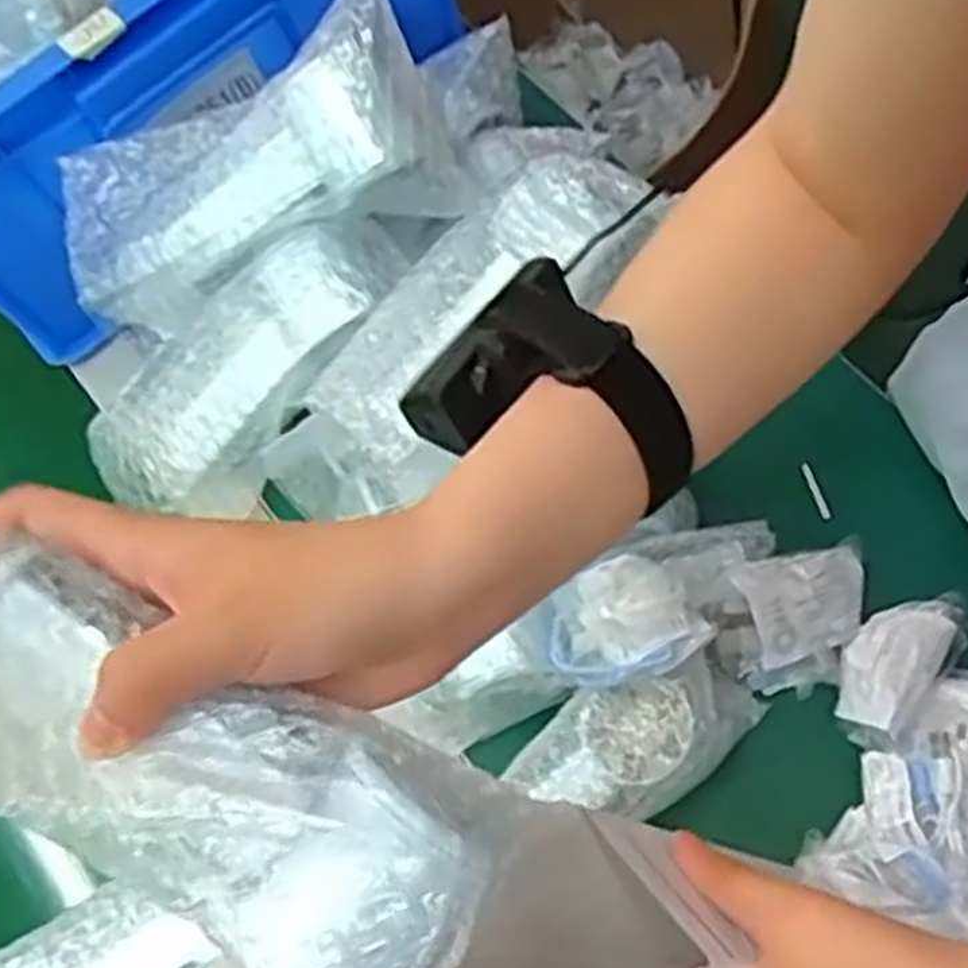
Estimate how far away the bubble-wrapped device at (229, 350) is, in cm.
55.6
